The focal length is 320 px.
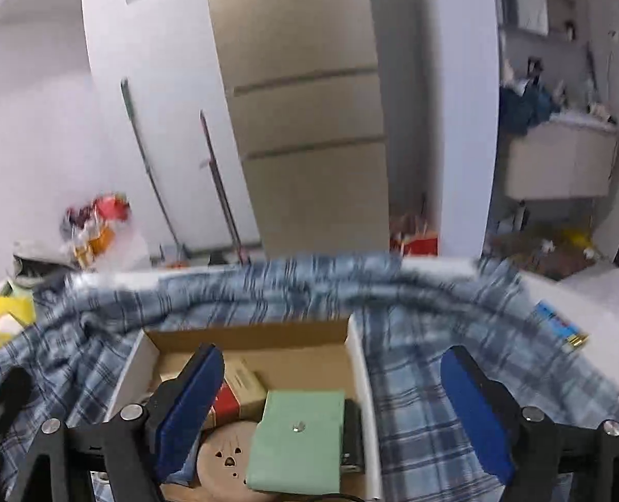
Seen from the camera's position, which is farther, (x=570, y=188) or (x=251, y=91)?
(x=570, y=188)

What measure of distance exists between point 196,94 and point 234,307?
1.41 m

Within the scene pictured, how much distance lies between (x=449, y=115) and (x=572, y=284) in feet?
3.65

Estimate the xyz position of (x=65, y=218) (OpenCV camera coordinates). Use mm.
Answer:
(-2358, -336, 2357)

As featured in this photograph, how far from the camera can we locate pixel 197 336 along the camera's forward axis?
325 millimetres

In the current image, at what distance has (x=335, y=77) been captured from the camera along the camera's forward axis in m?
0.93

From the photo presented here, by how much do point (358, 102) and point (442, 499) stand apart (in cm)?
106.5

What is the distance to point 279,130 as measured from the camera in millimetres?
1039

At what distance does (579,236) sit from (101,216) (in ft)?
12.67

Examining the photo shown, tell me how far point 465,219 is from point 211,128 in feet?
4.34

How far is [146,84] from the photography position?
1356 millimetres

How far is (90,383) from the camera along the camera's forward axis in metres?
0.29

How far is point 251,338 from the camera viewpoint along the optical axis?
0.32 metres

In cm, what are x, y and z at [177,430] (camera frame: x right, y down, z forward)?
(-3.5, 4.6, 6.7)

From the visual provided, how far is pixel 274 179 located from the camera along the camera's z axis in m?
1.14

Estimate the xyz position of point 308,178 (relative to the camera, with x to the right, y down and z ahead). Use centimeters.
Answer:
(-0.6, -26.6, 113.5)

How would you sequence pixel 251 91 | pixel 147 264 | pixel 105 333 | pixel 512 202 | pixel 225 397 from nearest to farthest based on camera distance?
pixel 225 397, pixel 105 333, pixel 251 91, pixel 512 202, pixel 147 264

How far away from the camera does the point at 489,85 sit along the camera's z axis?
3.104ft

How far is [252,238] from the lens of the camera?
171.4 centimetres

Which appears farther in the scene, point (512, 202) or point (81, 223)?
point (81, 223)

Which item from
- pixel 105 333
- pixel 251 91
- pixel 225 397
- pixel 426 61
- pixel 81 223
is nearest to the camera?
pixel 225 397

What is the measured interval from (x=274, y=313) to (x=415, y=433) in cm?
22.2
